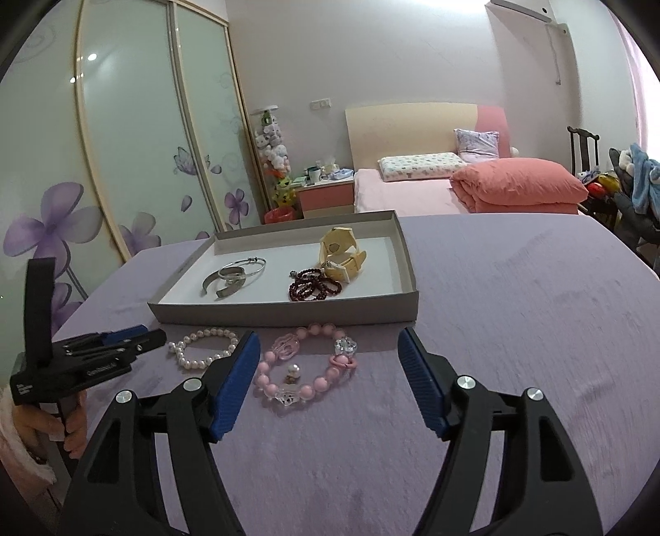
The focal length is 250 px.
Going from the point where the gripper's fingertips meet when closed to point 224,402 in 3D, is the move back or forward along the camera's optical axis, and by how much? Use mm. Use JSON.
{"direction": "back", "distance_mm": 59}

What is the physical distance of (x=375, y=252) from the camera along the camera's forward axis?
344mm

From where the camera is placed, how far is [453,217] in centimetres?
40.4

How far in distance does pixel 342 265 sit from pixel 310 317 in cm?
7.8

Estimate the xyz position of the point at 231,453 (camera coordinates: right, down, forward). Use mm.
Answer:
(-73, 137, 140)

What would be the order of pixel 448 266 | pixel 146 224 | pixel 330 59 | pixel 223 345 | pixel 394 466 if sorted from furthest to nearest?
pixel 330 59 > pixel 146 224 > pixel 448 266 > pixel 223 345 > pixel 394 466

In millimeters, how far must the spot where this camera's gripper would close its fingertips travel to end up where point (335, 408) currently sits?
77

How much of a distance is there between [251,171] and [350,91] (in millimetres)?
1127

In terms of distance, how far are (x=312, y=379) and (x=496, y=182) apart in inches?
44.82

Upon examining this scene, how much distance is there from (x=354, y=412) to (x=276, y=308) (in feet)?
0.392

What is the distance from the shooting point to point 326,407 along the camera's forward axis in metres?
0.169

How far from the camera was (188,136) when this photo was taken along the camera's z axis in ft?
4.160

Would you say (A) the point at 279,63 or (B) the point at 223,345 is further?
(A) the point at 279,63

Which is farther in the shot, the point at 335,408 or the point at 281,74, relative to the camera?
the point at 281,74

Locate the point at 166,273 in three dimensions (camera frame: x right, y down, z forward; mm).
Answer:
(-319, 12, 422)

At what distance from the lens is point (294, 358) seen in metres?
0.216

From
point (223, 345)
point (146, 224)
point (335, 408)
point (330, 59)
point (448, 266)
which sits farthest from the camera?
point (330, 59)

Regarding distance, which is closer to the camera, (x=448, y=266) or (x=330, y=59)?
(x=448, y=266)

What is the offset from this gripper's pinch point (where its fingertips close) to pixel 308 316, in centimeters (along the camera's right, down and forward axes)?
(-2.1, 0.8, 10.5)

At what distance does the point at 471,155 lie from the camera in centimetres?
169.4

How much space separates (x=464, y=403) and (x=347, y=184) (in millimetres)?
1950

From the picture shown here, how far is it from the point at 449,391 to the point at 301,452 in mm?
125

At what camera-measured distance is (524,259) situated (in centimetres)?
26.5

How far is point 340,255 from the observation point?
0.350 m

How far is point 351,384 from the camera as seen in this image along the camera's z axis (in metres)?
0.184

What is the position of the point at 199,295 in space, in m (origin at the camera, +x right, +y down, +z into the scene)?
(-0.187, 0.040, 0.329)

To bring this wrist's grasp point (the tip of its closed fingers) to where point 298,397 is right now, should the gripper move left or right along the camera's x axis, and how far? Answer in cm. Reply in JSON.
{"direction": "left", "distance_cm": 2.5}
